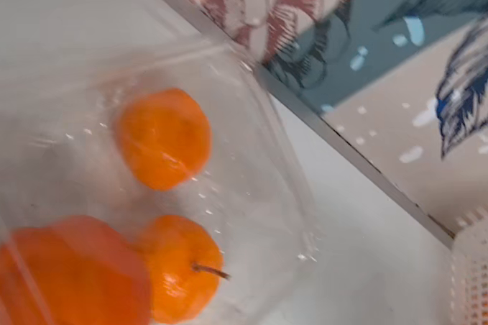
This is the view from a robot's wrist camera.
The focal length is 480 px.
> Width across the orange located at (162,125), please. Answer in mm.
57mm
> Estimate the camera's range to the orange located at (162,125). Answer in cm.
28.3cm
